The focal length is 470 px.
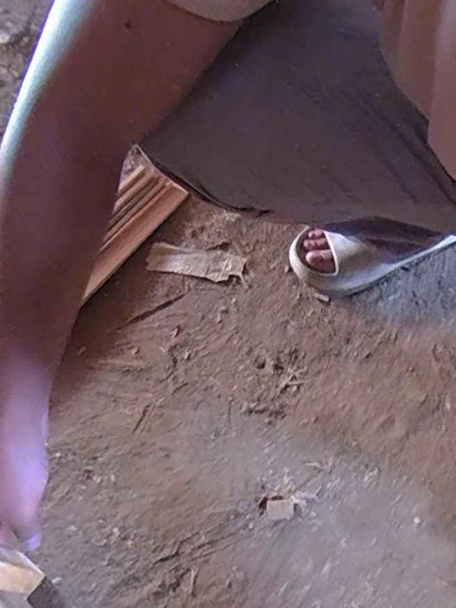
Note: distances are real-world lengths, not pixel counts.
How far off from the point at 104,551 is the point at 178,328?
288 millimetres

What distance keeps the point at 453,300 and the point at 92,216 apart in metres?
0.51

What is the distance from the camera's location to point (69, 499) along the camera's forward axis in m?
0.54

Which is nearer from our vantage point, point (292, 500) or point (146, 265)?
point (292, 500)

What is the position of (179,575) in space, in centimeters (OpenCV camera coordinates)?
(-5.0, 28.1, 49.1)

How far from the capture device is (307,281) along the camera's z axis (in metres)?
0.67

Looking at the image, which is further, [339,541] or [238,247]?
[238,247]

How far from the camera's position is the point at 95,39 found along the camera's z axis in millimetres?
327

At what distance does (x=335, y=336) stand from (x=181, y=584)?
0.35m

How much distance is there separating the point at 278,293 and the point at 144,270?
0.20 metres

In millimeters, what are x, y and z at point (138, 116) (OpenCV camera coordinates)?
(-67, -139, 354)

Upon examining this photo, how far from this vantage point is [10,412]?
39.5 centimetres

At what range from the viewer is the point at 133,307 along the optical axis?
2.254 feet

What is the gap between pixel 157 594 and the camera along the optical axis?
1.579 feet

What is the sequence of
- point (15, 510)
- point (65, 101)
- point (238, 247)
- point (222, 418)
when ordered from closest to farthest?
point (65, 101), point (15, 510), point (222, 418), point (238, 247)

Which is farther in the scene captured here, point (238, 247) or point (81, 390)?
point (238, 247)

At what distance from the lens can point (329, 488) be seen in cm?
53.0

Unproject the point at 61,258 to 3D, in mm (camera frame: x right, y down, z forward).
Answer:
(-136, -38, 388)

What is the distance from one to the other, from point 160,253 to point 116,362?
188 millimetres

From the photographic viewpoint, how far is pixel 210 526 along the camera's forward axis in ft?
1.69

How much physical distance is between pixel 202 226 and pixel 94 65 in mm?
439

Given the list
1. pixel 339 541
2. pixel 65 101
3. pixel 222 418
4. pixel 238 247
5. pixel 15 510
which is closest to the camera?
pixel 65 101

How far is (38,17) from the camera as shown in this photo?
1103 millimetres
